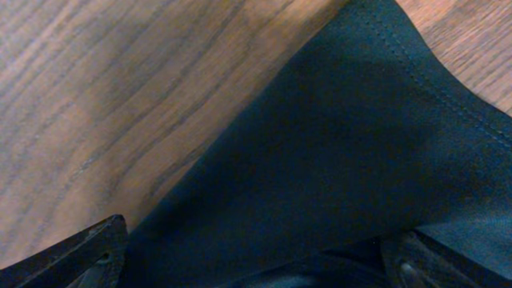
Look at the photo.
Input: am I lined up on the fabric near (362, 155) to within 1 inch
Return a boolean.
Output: false
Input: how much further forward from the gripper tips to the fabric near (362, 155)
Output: 0.6 inches
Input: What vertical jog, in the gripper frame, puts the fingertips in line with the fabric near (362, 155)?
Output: 1.0 inches up
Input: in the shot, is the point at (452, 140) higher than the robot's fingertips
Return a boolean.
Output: true
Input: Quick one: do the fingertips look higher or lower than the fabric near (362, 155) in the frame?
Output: lower
